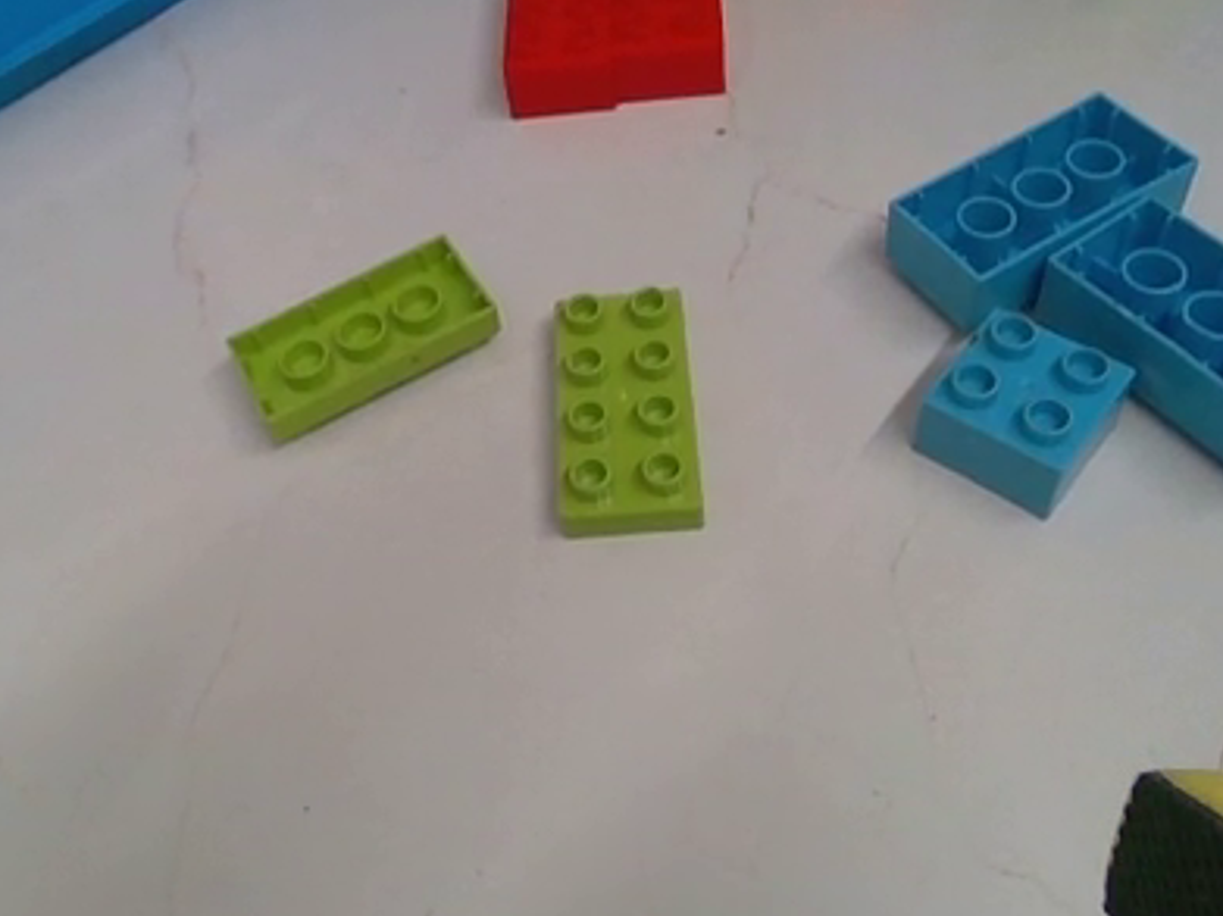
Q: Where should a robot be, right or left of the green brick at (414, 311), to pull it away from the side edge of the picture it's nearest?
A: right
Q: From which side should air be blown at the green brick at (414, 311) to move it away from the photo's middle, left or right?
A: right
